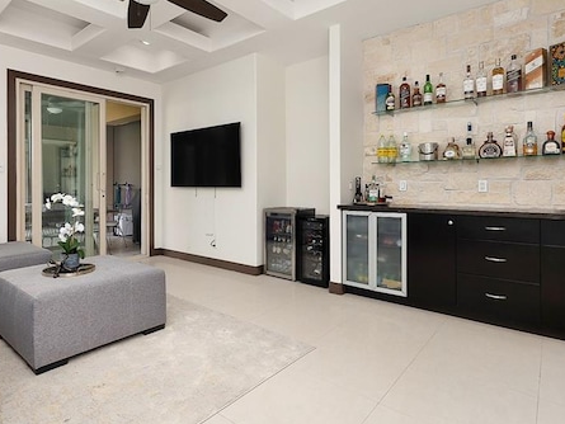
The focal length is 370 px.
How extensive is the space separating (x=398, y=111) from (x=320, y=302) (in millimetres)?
2172

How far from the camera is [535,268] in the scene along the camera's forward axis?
299 cm

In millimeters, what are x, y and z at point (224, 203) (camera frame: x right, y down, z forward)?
(-811, -119, 4929)

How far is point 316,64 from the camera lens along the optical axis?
15.5ft

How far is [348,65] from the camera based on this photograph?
3930 millimetres

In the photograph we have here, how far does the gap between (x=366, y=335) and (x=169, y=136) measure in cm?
416

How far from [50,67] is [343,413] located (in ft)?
16.2

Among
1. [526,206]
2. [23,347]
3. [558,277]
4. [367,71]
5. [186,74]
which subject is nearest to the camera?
[23,347]

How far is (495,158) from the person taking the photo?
349cm

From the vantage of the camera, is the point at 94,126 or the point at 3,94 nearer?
the point at 3,94

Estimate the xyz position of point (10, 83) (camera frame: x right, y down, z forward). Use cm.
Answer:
(-324, -154, 396)

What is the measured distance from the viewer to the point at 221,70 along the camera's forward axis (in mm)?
4820

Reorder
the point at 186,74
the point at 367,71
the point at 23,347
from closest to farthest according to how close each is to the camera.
the point at 23,347 < the point at 367,71 < the point at 186,74

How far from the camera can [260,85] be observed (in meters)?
4.56

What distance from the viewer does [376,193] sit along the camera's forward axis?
4.00 m

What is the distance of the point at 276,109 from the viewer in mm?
4845

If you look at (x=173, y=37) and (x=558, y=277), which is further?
(x=173, y=37)

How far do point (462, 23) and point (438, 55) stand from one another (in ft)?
1.09

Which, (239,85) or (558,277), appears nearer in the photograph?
(558,277)

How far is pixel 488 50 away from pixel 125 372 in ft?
13.2

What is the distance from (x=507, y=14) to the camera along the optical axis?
3413mm

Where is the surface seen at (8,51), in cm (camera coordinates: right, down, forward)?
(-326, -191, 392)

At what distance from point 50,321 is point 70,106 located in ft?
11.8
